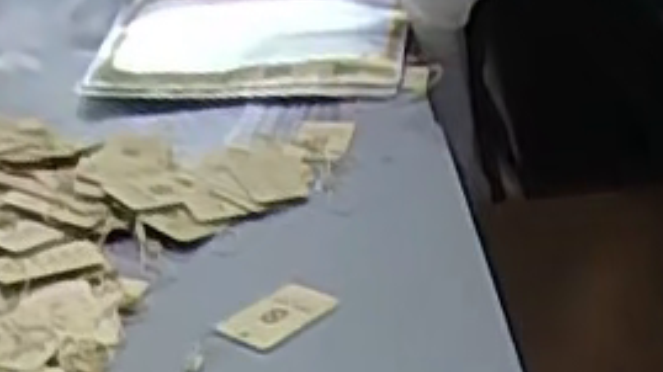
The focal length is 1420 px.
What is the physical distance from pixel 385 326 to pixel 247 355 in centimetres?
7.4

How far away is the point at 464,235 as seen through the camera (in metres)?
0.78

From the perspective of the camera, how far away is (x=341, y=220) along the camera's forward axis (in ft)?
2.93

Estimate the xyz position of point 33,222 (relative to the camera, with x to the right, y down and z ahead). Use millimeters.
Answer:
(-179, 22, 845)

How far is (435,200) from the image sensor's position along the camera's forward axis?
2.797 feet

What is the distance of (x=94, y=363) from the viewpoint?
2.387 ft

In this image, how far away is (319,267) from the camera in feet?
2.71

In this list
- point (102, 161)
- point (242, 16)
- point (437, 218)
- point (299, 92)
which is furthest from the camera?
point (242, 16)

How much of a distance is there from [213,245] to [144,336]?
4.17 inches

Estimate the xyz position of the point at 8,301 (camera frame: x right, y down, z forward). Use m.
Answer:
(-0.179, 0.064, 0.780)

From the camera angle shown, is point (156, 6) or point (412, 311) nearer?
point (412, 311)

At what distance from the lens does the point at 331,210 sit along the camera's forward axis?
0.90 metres

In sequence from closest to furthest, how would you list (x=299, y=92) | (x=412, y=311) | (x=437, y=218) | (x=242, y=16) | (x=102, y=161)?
(x=412, y=311), (x=437, y=218), (x=102, y=161), (x=299, y=92), (x=242, y=16)

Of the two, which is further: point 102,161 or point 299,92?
point 299,92

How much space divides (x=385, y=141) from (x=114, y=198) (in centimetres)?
19.7

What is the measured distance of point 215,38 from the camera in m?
1.11

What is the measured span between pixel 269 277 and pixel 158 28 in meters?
0.38

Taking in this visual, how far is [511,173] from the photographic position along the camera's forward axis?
124.9 centimetres

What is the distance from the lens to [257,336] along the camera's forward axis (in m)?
0.76

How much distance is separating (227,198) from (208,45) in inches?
9.95

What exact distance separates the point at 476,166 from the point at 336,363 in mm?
491

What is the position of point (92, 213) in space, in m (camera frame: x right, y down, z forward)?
(-0.146, 0.017, 0.863)

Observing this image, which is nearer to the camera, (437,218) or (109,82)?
(437,218)
